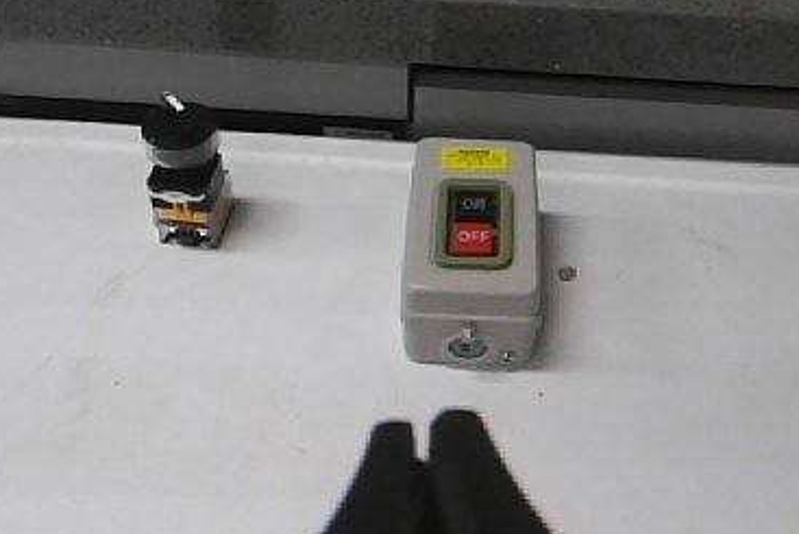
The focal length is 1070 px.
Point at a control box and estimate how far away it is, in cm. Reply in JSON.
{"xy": [471, 275], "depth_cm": 44.3}
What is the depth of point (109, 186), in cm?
55.1
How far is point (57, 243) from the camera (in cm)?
52.2
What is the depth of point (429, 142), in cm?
50.6
